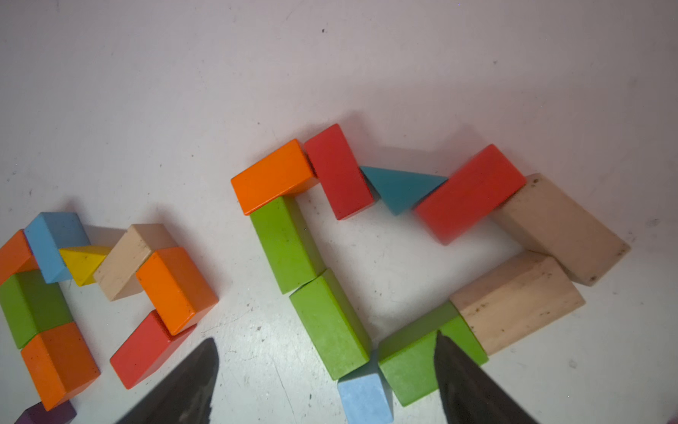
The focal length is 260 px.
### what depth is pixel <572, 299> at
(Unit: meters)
About 0.156 m

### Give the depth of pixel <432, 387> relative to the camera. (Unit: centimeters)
About 17.0 cm

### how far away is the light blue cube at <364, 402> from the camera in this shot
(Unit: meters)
About 0.176 m

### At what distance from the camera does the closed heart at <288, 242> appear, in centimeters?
About 18.6 cm

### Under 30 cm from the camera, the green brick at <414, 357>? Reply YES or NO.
YES

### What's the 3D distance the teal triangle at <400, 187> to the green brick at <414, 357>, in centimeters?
About 10.4 cm

